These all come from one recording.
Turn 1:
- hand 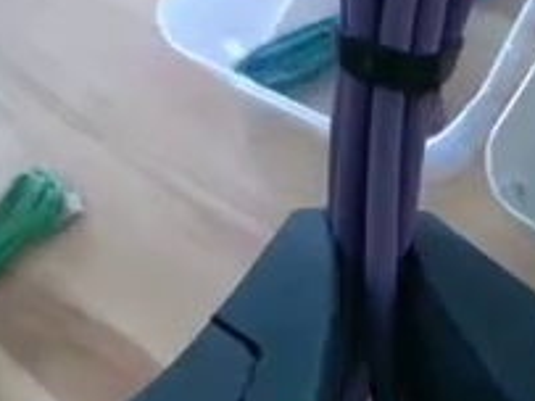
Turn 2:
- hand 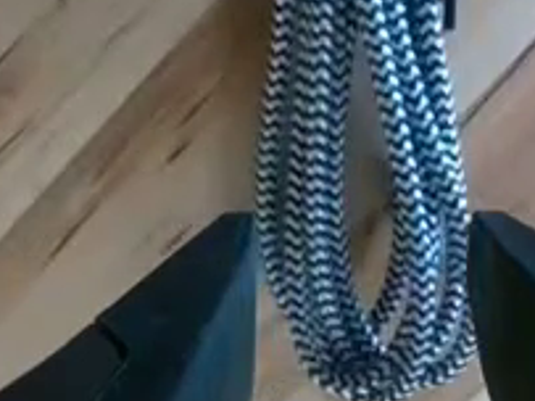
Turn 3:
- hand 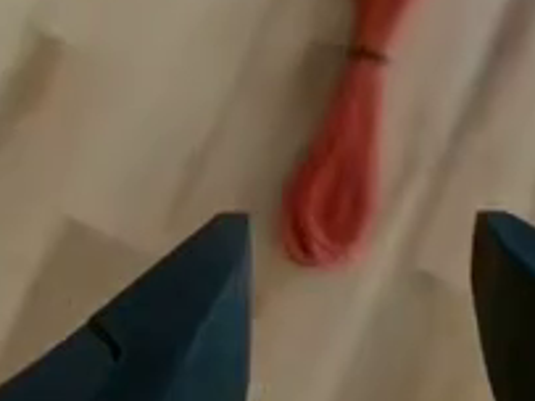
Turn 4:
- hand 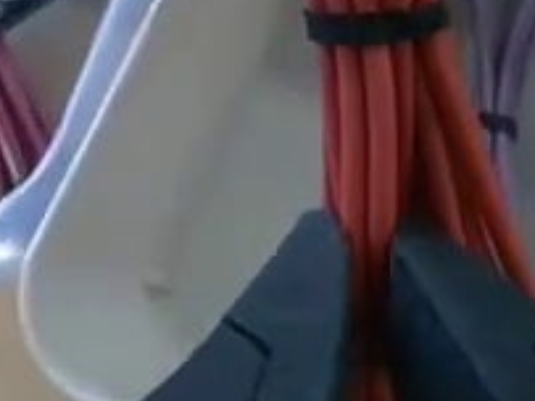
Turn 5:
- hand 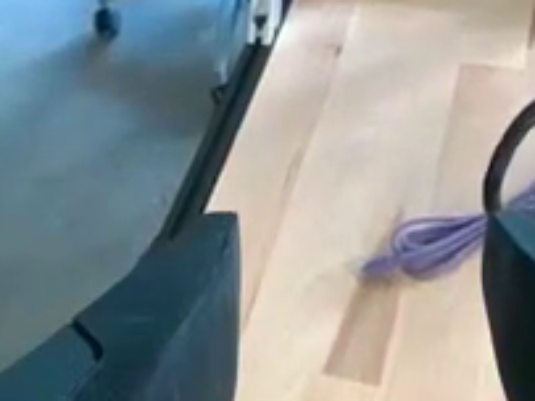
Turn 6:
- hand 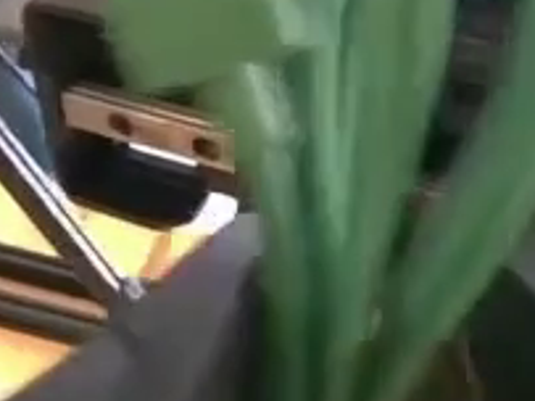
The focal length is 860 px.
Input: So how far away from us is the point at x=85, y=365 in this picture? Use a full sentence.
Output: The distance from the camera to the point at x=85, y=365 is 6.9 cm.
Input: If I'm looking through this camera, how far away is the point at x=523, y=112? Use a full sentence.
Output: From the lens, the point at x=523, y=112 is about 7.1 cm away.
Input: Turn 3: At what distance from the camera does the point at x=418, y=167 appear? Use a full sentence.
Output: The estimated depth of the point at x=418, y=167 from the camera is 36.9 cm.
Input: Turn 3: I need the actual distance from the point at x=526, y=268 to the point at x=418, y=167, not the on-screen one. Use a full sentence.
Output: The straight-line distance between the point at x=526, y=268 and the point at x=418, y=167 is 28.6 cm.
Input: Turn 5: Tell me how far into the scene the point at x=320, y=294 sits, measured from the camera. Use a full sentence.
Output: The point at x=320, y=294 is at a depth of 50.6 cm.
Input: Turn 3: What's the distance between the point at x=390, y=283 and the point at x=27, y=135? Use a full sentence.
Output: Measured point to point, the point at x=390, y=283 and the point at x=27, y=135 are 16.4 cm apart.
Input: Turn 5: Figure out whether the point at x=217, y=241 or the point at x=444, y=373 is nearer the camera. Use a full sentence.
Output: The nearer to the camera, of the point at x=444, y=373 and the point at x=217, y=241, is the point at x=217, y=241.
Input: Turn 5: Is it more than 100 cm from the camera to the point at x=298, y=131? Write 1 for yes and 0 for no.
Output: 0
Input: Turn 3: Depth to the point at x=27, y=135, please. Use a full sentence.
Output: The camera's distance to the point at x=27, y=135 comes out to 35.2 cm.
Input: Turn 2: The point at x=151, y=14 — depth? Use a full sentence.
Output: Seen from the camera, the point at x=151, y=14 lies at a depth of 12.7 cm.
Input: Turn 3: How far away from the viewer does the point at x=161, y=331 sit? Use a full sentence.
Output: The depth of the point at x=161, y=331 is 7.5 cm.
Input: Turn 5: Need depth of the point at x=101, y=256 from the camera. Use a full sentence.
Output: The point at x=101, y=256 has a depth from the camera of 158.2 cm.
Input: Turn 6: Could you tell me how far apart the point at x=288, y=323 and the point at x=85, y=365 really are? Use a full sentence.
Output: A string stretched from the point at x=288, y=323 to the point at x=85, y=365 would measure 2.3 cm.
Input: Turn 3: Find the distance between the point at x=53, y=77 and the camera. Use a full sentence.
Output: The range from the camera to the point at x=53, y=77 is 35.3 cm.
